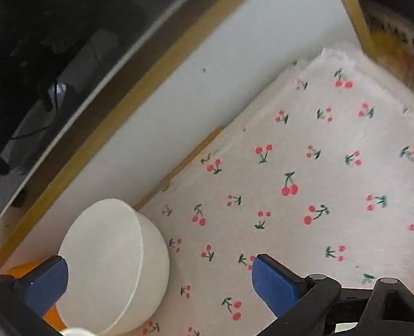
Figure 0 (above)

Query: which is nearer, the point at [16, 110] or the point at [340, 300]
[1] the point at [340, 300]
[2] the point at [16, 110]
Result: 1
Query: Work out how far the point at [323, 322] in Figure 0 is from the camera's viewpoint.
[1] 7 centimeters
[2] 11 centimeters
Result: 1
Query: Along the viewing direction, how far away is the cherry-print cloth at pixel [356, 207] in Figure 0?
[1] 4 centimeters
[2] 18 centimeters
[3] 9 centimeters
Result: 2
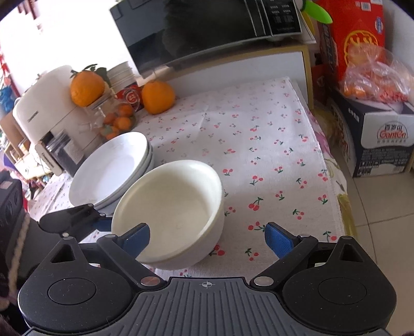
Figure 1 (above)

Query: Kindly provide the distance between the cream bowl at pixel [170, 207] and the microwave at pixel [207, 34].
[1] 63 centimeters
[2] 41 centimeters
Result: 2
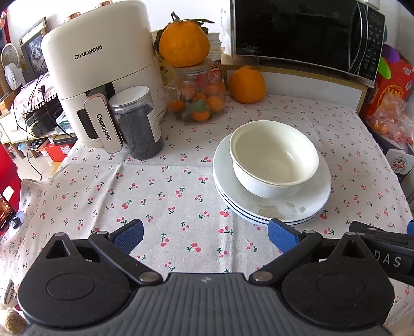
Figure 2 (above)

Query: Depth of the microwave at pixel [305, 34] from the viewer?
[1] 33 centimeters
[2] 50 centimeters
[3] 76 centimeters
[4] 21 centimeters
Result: 1
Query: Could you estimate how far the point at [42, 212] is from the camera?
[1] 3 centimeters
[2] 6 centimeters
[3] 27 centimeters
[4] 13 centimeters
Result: 3
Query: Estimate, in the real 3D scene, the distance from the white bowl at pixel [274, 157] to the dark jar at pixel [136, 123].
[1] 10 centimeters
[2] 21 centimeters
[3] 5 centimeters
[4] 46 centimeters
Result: 2
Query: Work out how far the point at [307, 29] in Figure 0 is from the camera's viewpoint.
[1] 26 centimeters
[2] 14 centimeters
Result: 1
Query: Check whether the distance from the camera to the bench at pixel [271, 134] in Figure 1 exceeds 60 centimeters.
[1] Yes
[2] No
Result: 2
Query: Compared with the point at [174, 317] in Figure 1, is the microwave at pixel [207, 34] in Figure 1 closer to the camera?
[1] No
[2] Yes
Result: 1
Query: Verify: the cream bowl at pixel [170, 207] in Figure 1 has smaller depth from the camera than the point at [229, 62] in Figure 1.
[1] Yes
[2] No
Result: 1
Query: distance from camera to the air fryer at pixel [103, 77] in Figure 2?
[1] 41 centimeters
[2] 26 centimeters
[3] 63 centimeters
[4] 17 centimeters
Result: 2
